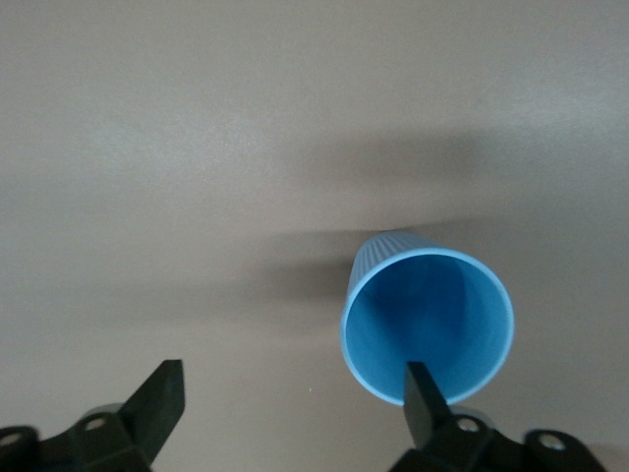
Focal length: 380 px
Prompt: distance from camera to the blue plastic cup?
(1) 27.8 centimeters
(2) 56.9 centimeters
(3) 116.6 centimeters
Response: (1) 27.8 centimeters

